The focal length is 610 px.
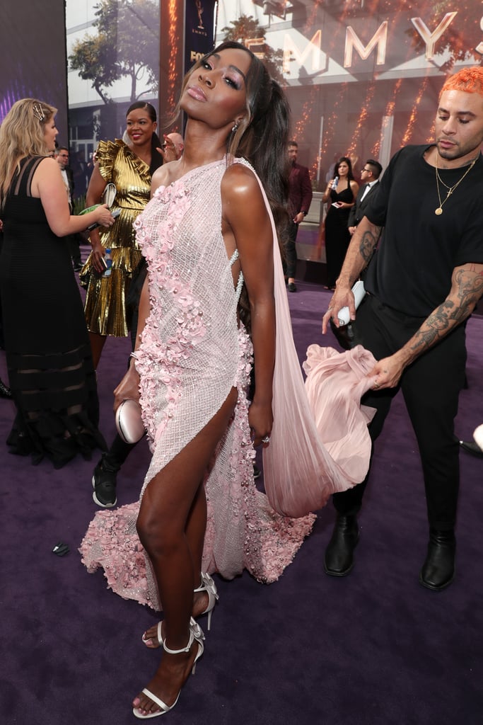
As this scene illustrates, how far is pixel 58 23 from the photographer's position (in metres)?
10.7

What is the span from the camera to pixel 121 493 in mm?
3061

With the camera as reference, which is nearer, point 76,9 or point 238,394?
point 238,394

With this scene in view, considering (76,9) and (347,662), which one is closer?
(347,662)

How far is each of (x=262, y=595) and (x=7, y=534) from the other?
3.81 ft

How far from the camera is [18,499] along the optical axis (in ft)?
9.83

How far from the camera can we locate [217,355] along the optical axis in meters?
1.80

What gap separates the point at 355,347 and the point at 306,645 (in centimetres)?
109

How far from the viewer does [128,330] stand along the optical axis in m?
3.69

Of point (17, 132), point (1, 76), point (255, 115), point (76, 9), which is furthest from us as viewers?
point (76, 9)

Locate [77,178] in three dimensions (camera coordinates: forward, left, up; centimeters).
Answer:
(1292, 346, 387)

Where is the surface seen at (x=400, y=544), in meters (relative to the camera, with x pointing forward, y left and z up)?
(2.80, -0.73, -0.83)

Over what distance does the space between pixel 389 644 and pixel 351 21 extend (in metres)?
9.80

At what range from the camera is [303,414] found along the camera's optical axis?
2.05m

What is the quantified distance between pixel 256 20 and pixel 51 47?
362cm

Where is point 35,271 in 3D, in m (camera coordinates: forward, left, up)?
(3.23, 1.09, 0.48)

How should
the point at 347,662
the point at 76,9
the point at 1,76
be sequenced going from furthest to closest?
the point at 76,9
the point at 1,76
the point at 347,662

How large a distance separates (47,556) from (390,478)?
1866mm

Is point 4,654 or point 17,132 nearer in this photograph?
point 4,654

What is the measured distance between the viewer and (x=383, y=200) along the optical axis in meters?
2.41

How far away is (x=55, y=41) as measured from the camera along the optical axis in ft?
35.2

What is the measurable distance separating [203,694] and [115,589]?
0.58m

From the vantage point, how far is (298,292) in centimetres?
915
